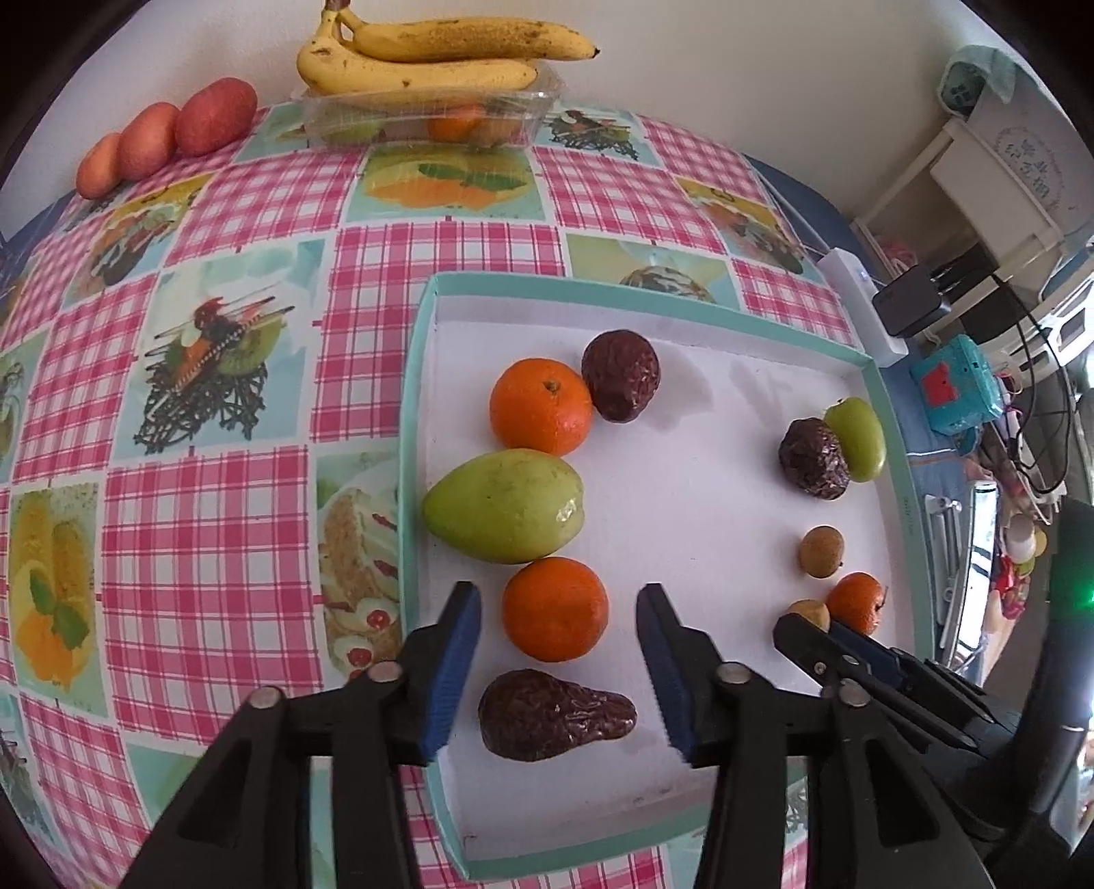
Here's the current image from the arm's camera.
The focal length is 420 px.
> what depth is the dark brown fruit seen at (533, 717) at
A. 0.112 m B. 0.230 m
A
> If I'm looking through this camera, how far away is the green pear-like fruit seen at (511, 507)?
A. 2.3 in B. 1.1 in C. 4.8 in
C
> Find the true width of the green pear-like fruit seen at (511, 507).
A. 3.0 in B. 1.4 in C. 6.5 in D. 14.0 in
B
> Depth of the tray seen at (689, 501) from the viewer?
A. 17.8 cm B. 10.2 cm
A
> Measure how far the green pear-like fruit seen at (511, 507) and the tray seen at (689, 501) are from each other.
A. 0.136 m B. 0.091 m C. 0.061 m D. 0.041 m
B
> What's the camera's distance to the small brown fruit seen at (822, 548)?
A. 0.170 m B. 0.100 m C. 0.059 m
A
